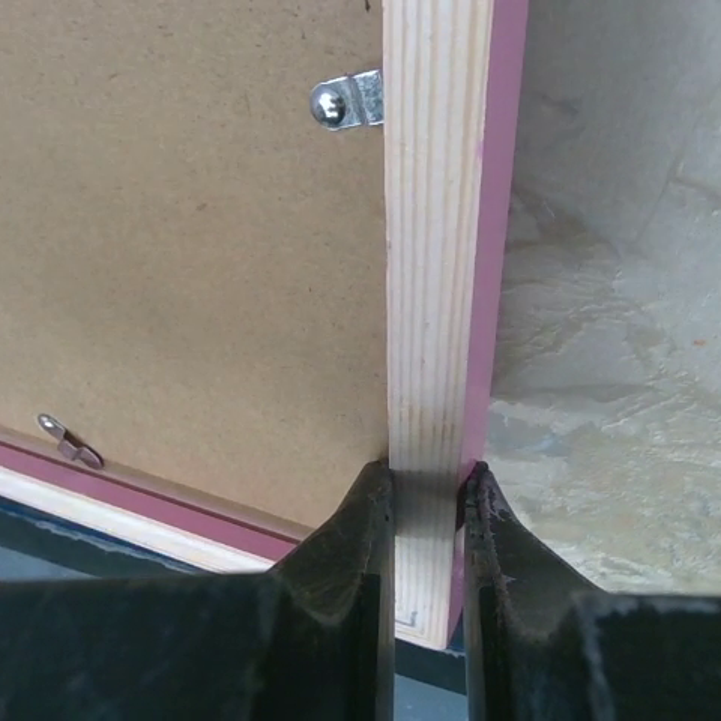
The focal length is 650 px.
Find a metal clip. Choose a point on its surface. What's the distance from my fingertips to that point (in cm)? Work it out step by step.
Where the fingertips would meet: pixel (433, 485), depth ≈ 14.8 cm
Metal clip: pixel (72, 449), depth ≈ 21.0 cm
Ahead = object depth - fingertip depth = 21.0 - 14.8 = 6.2 cm
Right of the fingertips ≈ -11.8 cm
Down from the fingertips ≈ 0.0 cm
Total distance = √(ahead² + right² + down²) = √(6.2² + (-11.8)² + 0.0²) = 13.3 cm
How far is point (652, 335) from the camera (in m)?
0.180
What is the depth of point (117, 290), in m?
0.170
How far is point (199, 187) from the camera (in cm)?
14.5
